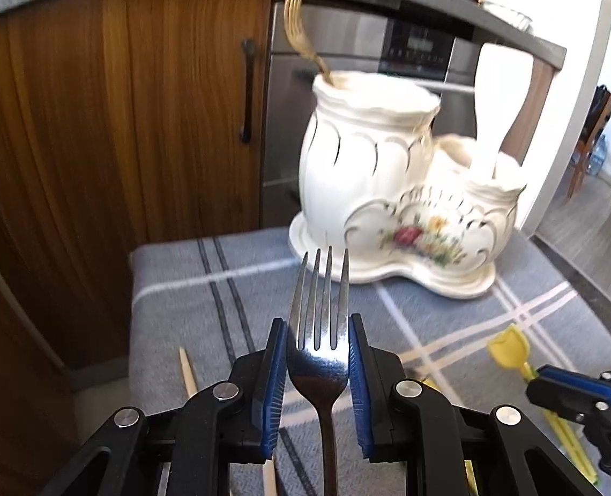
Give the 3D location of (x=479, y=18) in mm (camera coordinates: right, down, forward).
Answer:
(340, -458, 469)

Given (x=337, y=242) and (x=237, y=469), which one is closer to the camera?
(x=237, y=469)

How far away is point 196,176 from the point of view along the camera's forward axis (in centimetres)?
45.6

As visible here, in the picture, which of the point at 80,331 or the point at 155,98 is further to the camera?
the point at 80,331

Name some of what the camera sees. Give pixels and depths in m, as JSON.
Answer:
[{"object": "silver fork", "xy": [319, 362], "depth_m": 0.107}, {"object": "grey checked cloth", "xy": [190, 299], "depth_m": 0.242}]

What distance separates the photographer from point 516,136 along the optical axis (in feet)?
2.861

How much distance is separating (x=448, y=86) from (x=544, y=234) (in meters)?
1.210

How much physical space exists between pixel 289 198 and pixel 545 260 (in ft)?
1.373

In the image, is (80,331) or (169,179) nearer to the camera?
(169,179)

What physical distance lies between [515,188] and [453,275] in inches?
3.32

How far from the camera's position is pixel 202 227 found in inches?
20.39

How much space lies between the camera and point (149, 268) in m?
0.262

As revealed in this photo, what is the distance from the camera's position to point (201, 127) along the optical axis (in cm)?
41.3

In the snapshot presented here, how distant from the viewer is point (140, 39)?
295mm

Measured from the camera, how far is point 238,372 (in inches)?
3.50

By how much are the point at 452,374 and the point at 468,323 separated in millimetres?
54

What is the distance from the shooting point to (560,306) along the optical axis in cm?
26.5

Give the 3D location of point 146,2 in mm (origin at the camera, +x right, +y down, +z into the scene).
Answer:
(-186, -280, 267)
